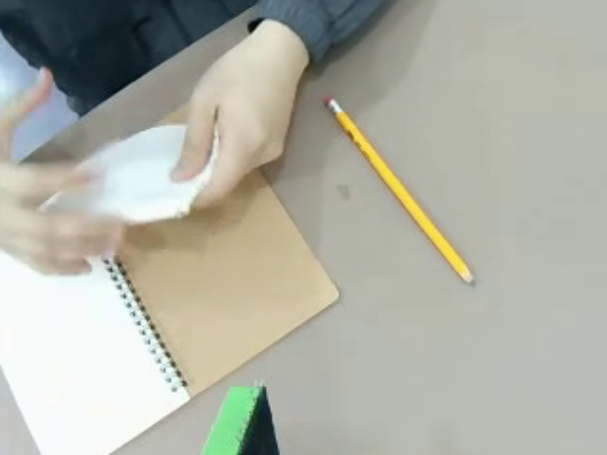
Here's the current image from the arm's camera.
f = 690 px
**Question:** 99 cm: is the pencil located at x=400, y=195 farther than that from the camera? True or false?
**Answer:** false

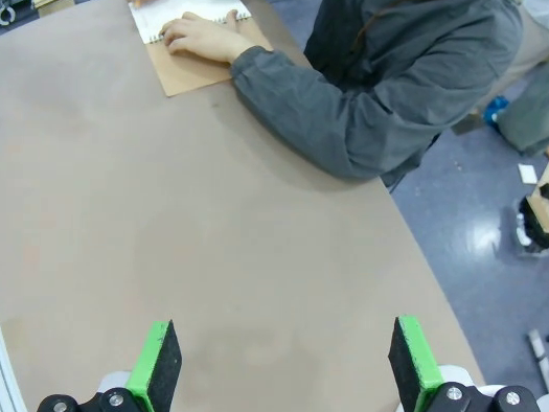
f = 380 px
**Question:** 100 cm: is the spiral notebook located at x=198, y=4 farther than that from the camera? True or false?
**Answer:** false

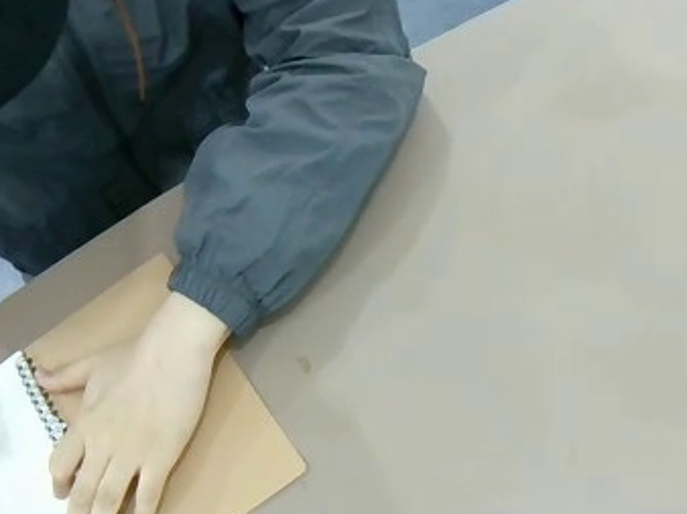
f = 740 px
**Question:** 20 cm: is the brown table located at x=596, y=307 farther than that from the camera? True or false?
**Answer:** true

